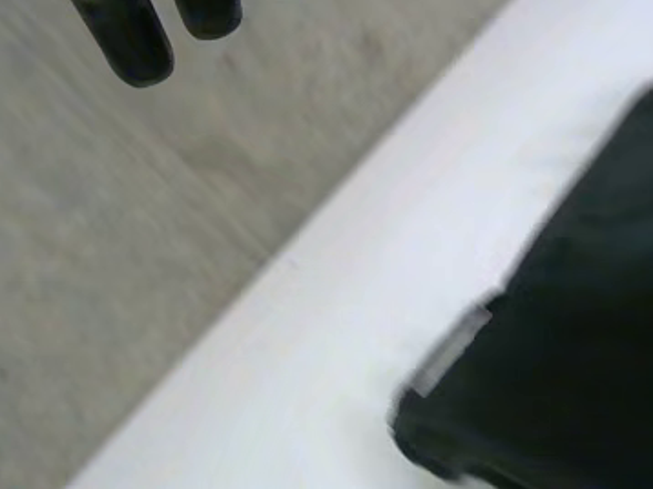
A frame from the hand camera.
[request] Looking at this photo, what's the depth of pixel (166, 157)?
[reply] 62.4 centimeters, roughly.
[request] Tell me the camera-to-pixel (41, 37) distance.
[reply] Around 58.1 centimeters.
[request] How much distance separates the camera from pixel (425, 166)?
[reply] Looks like 55.1 centimeters.
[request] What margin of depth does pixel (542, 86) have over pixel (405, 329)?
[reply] It's 10.3 centimeters farther away.
